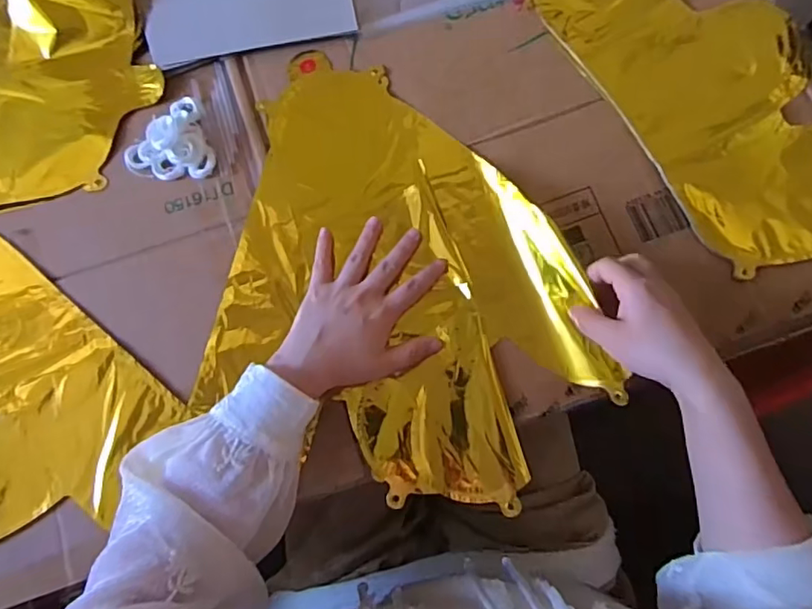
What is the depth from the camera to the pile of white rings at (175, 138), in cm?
50.3
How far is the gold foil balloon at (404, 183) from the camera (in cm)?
47.9
